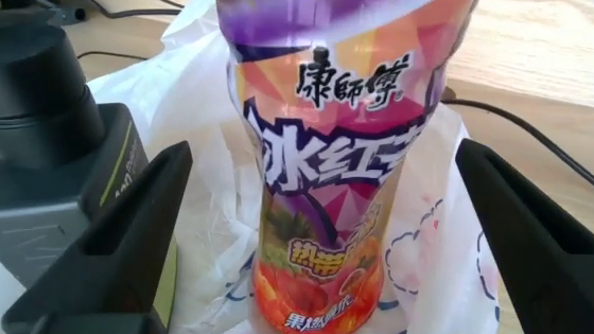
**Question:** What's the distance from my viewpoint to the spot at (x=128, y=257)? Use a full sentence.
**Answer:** From the viewpoint of this photo, the spot at (x=128, y=257) is 7.4 centimeters away.

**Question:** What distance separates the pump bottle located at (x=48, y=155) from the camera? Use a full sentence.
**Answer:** The camera is separated from the pump bottle located at (x=48, y=155) by 10.6 centimeters.

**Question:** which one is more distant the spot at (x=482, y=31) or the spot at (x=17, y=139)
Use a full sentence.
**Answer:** Of the two, the spot at (x=482, y=31) and the spot at (x=17, y=139), the farther is the spot at (x=482, y=31).

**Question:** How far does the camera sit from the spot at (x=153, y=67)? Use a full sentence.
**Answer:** The camera is separated from the spot at (x=153, y=67) by 20.2 centimeters.

